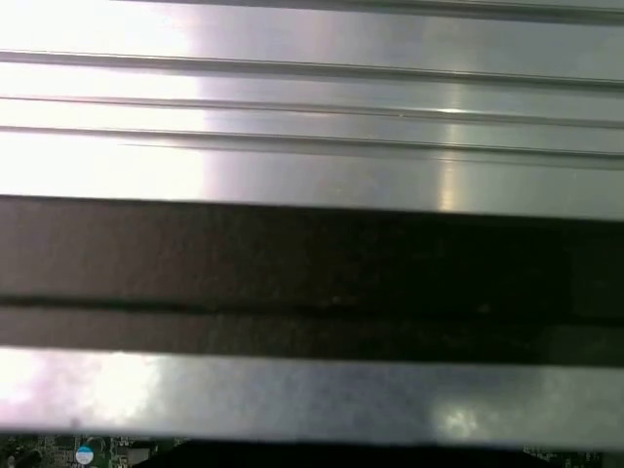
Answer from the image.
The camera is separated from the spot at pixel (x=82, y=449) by 16.8 cm.
